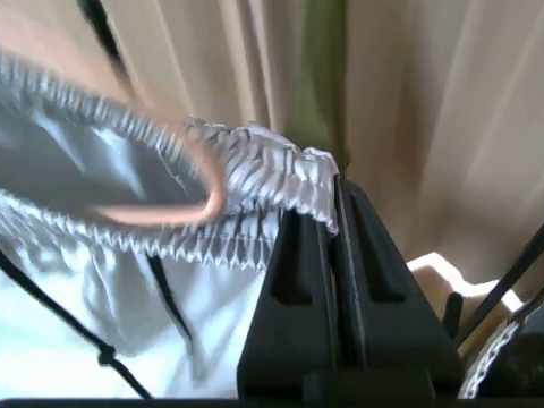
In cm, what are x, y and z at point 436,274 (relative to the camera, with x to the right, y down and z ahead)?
(50.9, 21.8, 110.2)

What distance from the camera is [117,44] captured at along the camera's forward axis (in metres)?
0.842

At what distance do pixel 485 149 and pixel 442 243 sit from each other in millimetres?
398

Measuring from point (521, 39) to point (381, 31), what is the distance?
21.6 cm

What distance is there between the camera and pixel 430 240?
1055 mm

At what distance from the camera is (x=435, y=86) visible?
0.657m

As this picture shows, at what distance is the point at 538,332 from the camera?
31.92 inches

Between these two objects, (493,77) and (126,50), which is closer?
(493,77)

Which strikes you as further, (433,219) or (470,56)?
(433,219)

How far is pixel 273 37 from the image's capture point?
0.720 meters

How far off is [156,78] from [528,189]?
34.59 inches

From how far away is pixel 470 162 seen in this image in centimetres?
76.5

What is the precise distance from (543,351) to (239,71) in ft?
3.074

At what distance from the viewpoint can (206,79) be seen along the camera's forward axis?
2.661 feet

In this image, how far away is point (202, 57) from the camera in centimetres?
76.1

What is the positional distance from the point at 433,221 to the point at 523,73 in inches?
18.72

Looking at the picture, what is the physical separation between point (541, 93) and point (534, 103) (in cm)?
2.2

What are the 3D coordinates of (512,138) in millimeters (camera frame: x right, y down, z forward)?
(467, -126, 679)

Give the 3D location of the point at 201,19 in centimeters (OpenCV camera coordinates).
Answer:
(-13.0, -34.3, 69.6)

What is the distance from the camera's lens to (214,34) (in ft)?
2.365
